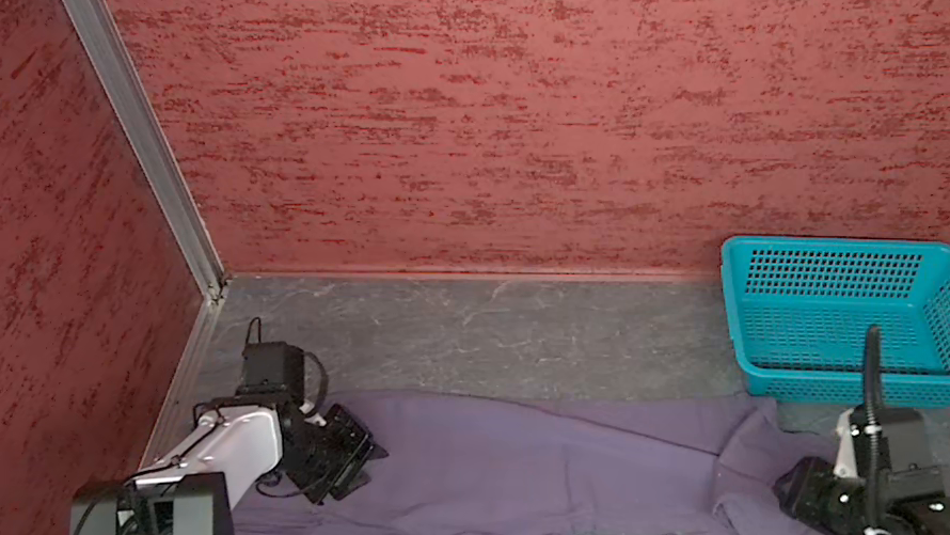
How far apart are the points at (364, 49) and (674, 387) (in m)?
0.609
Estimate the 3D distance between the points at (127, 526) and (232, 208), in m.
0.755
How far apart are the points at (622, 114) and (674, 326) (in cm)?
32.7
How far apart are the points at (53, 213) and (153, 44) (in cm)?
25.3
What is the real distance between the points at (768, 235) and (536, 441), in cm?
49.6
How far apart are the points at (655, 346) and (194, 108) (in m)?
0.722
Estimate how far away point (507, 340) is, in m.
1.165
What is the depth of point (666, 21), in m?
0.933
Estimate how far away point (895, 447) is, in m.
0.676
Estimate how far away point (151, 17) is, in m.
0.939
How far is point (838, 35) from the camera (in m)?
0.951
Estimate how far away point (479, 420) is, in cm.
105.9
